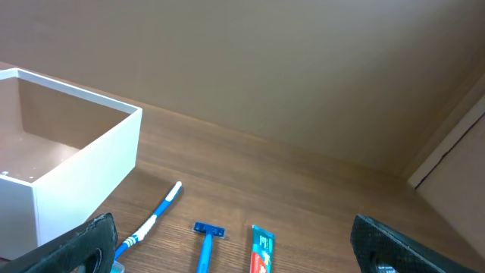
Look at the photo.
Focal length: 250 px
> How far off is the toothpaste located at (263,238) from the hand's fingertips? Measure in cm.
25.4 cm
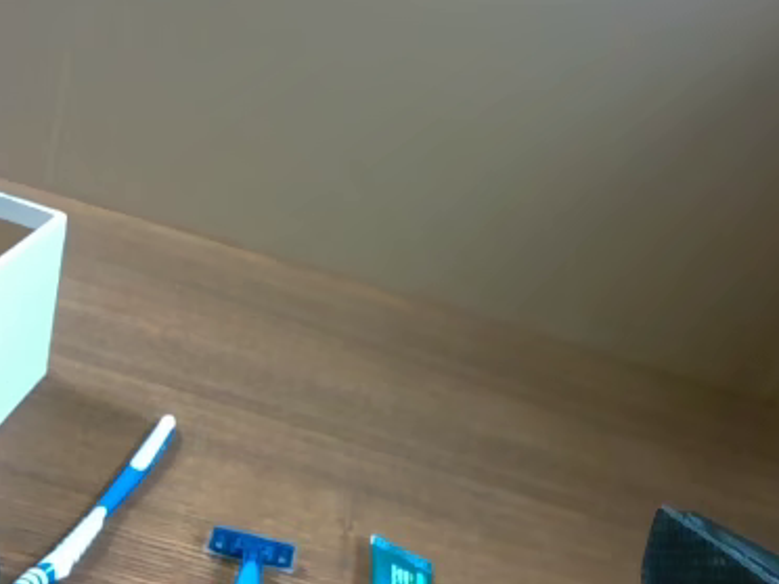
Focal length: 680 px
> How far off is the toothpaste located at (401,572) from the hand's fingertips? Measure in cm.
25.6 cm
